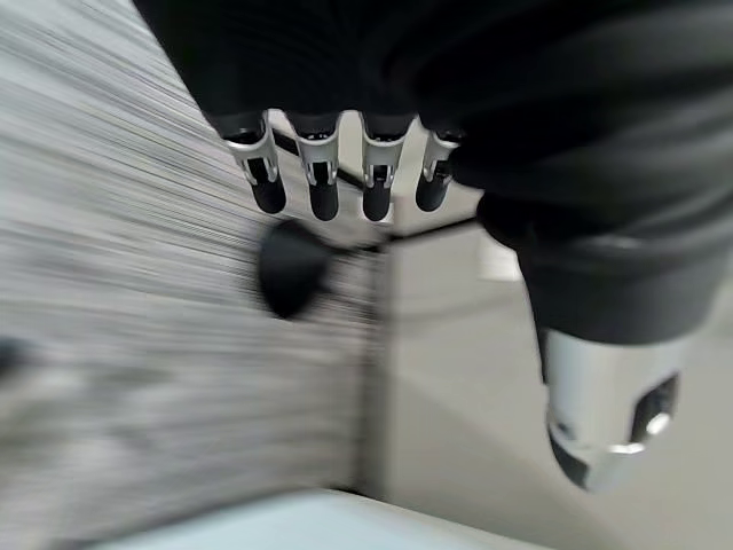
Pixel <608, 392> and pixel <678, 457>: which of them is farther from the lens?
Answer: Pixel <678, 457>
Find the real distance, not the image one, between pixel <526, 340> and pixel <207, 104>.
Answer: About 33.0 in
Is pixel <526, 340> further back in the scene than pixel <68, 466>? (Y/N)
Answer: Y
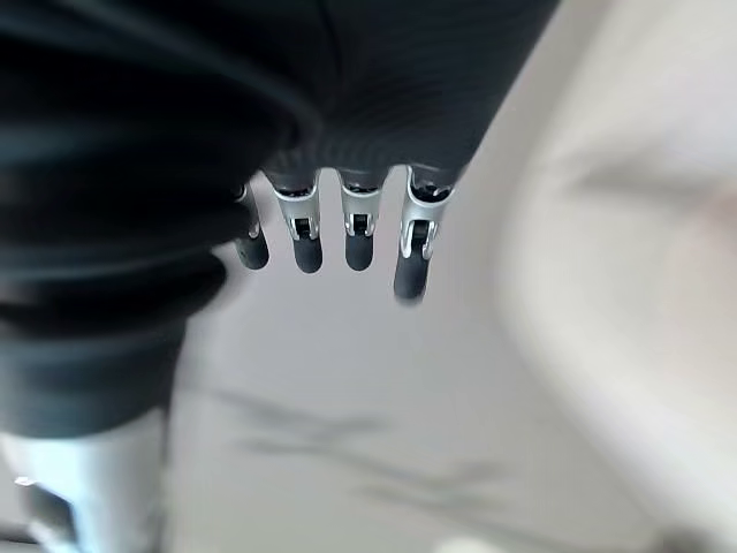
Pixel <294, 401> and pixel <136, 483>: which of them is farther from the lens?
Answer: Pixel <294, 401>
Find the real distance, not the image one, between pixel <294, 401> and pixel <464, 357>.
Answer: About 10.8 in
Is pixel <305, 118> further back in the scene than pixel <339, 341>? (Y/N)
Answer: N
